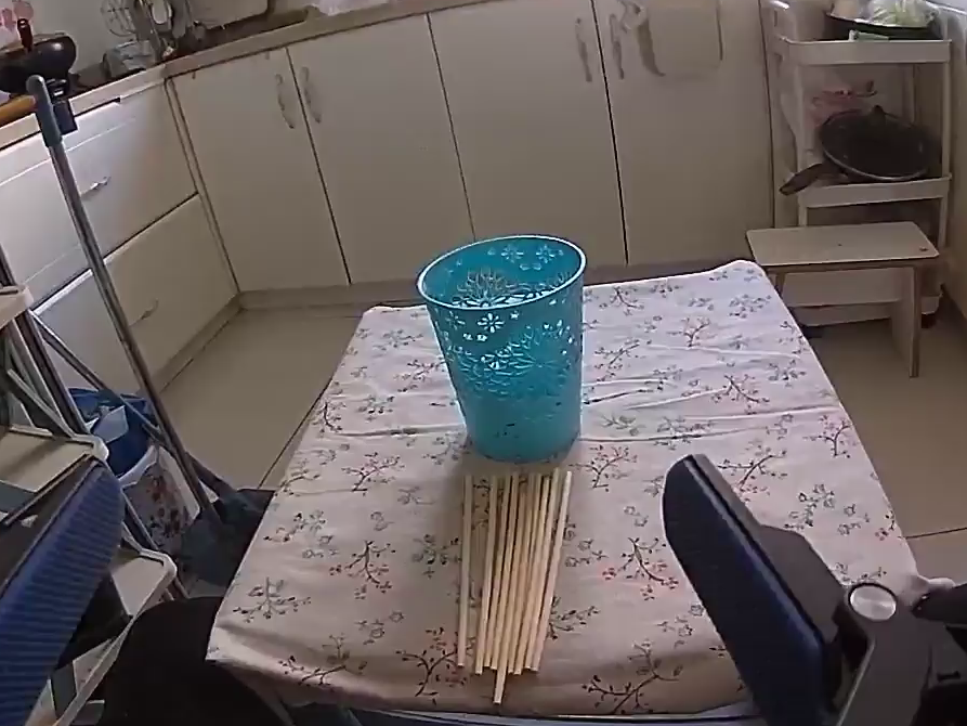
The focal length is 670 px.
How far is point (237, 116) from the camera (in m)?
1.696
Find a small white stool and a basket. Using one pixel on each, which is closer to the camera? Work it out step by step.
Small white stool: at (903, 248), depth ≈ 96.5 cm
Basket: at (524, 376), depth ≈ 50.2 cm
Comparison: 50.2 < 96.5
Closer to the camera: basket
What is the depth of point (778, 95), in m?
1.240
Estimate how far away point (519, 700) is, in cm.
34.6
